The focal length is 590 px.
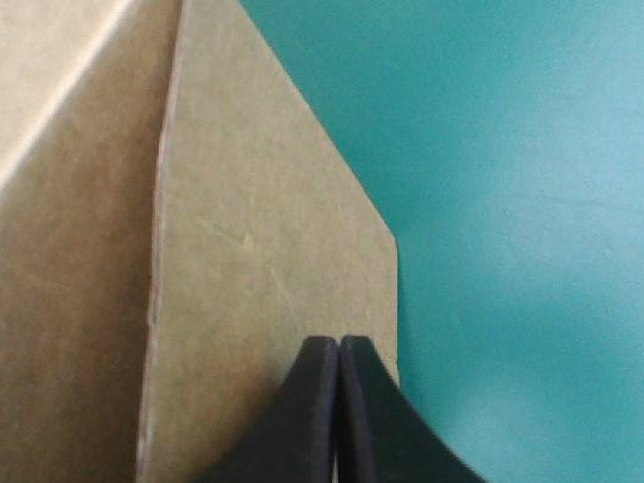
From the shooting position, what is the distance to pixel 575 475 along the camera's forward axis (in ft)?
0.751

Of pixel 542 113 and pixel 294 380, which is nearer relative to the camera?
pixel 294 380

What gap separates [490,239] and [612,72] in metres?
0.080

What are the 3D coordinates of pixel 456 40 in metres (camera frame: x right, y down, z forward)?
(0.059, -0.088, 0.257)

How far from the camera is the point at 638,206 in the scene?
227mm

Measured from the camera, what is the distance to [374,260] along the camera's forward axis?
0.225 meters

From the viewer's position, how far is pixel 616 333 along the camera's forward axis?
22.7 centimetres

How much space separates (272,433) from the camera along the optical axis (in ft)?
0.275

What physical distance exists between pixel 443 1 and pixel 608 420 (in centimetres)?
18.5

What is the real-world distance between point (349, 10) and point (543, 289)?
0.154 meters

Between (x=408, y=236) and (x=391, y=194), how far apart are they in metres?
0.020

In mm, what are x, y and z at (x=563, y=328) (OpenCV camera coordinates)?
(95, 34, 234)

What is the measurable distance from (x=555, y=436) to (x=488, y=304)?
55mm

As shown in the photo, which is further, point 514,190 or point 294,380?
point 514,190

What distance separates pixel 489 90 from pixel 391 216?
0.067 metres

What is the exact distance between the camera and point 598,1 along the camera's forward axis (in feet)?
0.774

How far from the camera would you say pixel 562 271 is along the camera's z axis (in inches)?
9.27

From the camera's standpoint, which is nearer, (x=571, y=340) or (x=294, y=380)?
(x=294, y=380)

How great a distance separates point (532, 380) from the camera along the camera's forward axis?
0.237 meters

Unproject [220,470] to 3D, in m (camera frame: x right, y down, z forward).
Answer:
(-0.012, 0.028, 0.074)

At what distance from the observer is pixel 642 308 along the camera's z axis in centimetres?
22.4
